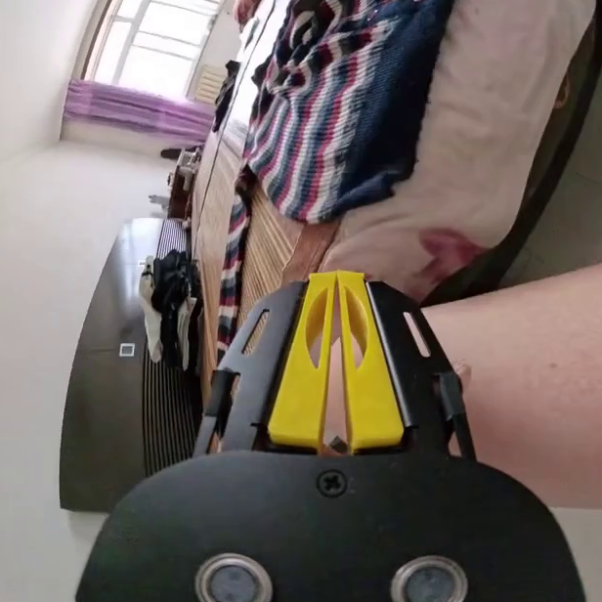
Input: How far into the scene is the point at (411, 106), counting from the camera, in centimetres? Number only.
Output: 25.0
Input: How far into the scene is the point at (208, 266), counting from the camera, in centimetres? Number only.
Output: 119.2
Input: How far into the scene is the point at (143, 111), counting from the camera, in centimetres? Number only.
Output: 394.6
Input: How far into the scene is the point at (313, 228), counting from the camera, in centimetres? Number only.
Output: 39.8
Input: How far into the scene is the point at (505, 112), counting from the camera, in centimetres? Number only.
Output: 21.7
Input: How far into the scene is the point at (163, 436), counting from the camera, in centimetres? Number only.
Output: 122.4
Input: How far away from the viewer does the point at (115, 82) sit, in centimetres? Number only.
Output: 352.2
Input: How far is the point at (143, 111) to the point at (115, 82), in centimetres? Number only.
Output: 92.6
